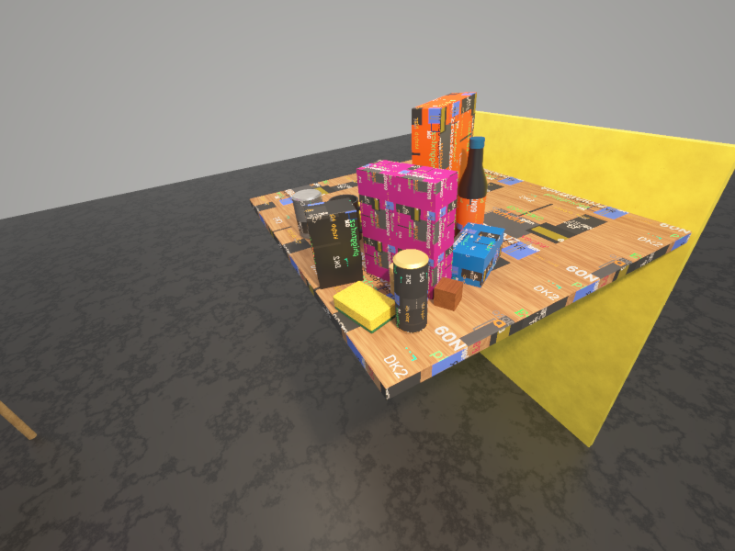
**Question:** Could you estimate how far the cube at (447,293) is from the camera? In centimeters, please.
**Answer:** 58.6 cm.

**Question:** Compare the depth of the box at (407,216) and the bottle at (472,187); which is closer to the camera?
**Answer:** The box.

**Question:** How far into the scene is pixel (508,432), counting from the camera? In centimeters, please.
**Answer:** 129.5 cm.

